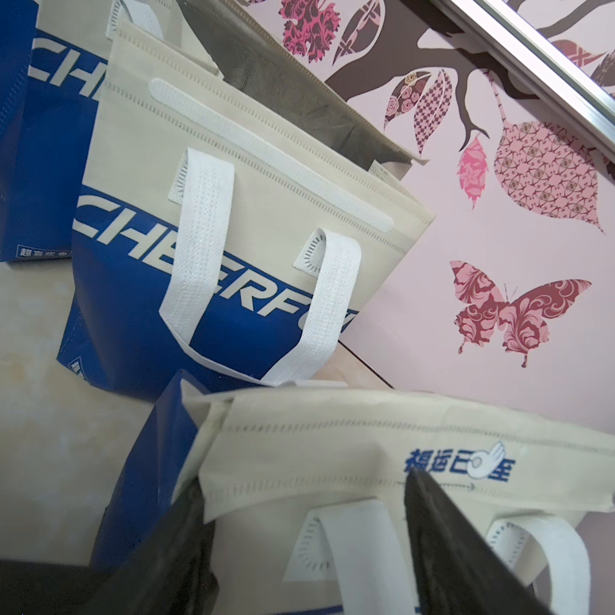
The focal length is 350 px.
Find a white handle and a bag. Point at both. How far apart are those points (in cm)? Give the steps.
White handle: at (207, 195), depth ≈ 18.8 cm
Bag: at (197, 163), depth ≈ 18.6 cm
Difference across the image ≈ 1.6 cm
Depth difference = 18.8 - 18.6 = 0.2 cm
Total distance = √(difference across the image² + depth difference²) = √(1.6² + 0.2²) = 1.6 cm
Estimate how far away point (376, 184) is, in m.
0.211
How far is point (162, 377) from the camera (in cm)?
29.4
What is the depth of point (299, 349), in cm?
22.4
